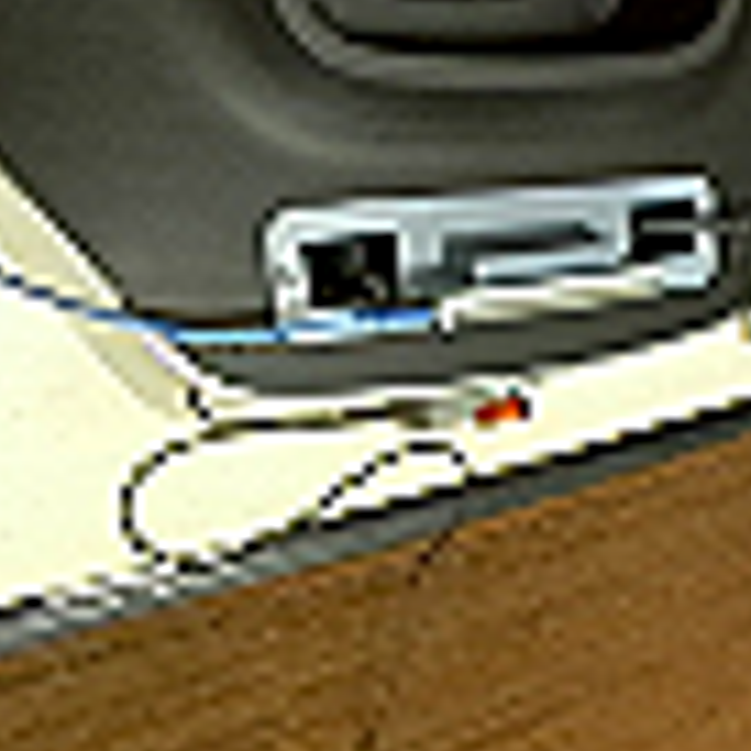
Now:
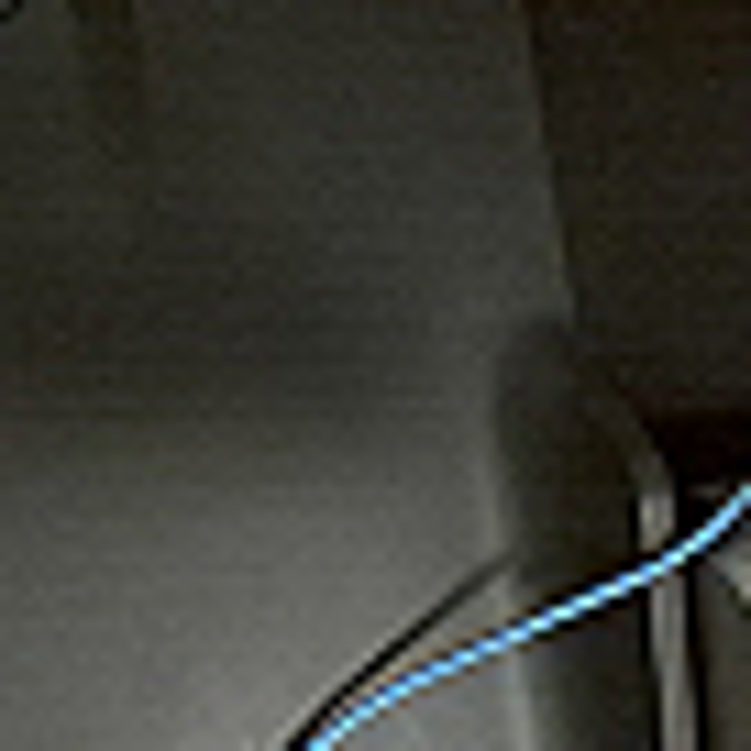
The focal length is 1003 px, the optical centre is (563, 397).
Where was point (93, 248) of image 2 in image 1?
out of view
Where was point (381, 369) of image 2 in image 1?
out of view
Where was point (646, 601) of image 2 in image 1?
out of view
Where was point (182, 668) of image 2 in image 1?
out of view
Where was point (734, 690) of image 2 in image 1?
out of view
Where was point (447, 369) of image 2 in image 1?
out of view
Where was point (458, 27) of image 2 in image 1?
out of view
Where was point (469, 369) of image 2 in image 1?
out of view
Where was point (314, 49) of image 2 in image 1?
out of view
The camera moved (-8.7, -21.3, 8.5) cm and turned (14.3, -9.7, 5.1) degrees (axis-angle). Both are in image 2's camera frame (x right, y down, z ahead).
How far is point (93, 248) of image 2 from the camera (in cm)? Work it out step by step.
Same point in image 1: out of view, so can't triangulate
Depth ≈ 28.6 cm
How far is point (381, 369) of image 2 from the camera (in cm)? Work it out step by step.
Same point in image 1: out of view, so can't triangulate
Depth ≈ 30.8 cm
